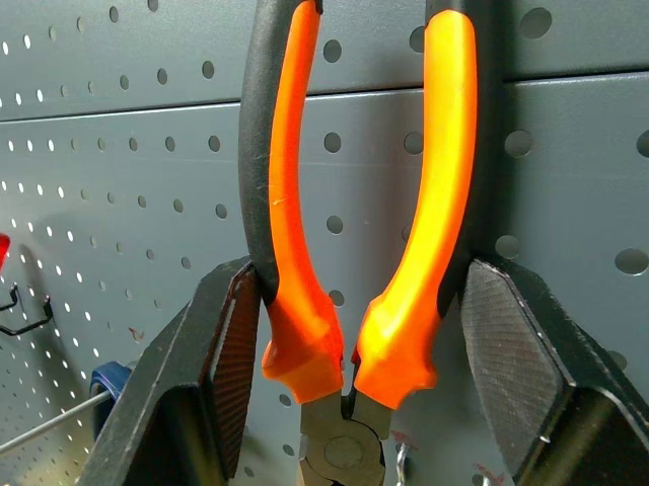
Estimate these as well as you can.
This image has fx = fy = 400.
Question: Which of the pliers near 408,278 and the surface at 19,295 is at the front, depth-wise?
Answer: the pliers near 408,278

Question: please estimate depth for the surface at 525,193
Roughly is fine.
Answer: 9 centimeters

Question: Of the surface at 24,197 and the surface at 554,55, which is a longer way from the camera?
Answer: the surface at 24,197

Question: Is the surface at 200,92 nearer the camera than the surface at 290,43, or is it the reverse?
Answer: the surface at 290,43

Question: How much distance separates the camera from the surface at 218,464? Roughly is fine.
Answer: 7 centimeters

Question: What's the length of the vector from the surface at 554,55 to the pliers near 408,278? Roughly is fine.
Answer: 6 centimeters

